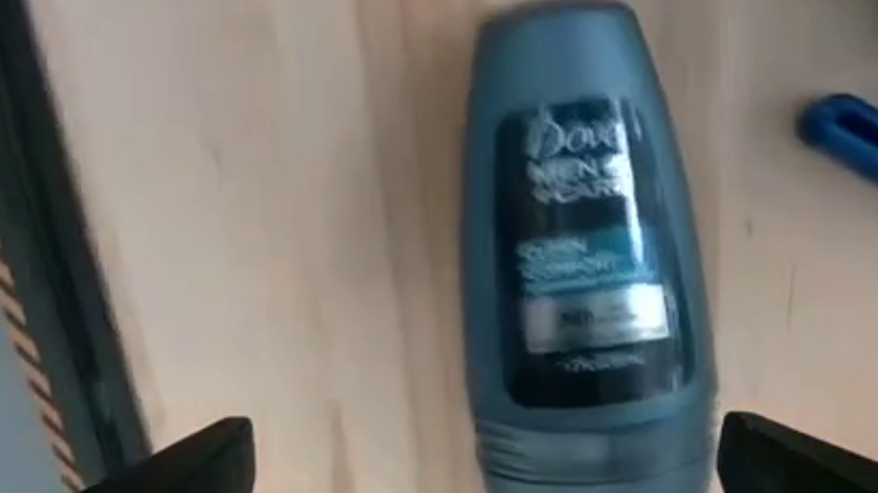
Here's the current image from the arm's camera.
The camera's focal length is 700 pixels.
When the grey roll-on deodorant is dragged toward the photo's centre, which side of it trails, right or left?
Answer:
right
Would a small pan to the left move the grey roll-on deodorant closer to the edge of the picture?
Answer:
yes
